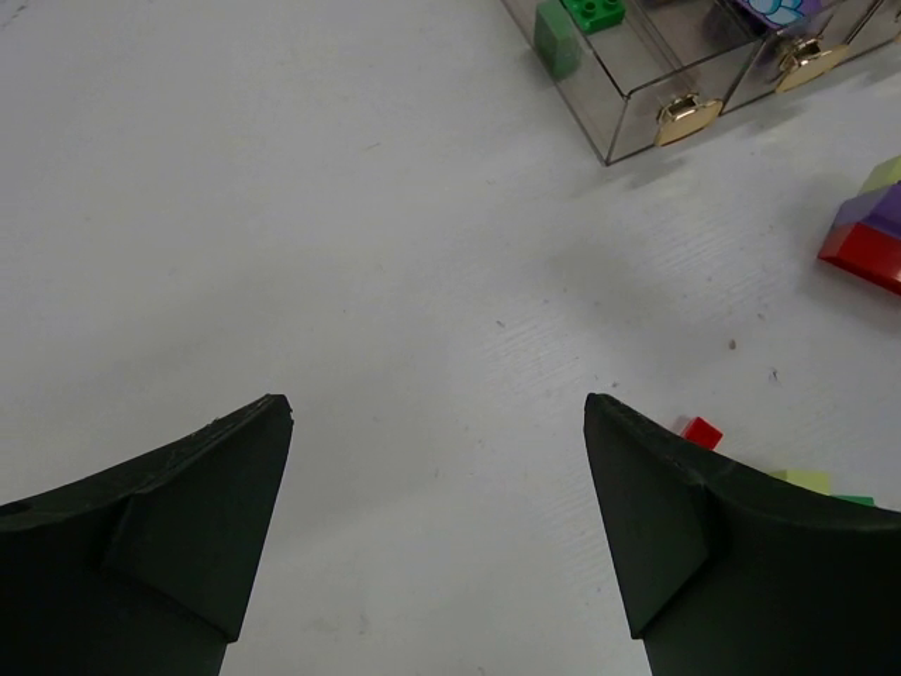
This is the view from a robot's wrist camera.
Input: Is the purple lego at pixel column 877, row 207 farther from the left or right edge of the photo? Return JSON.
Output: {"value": "left"}
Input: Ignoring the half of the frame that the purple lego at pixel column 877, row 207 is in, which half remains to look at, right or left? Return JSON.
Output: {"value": "left"}
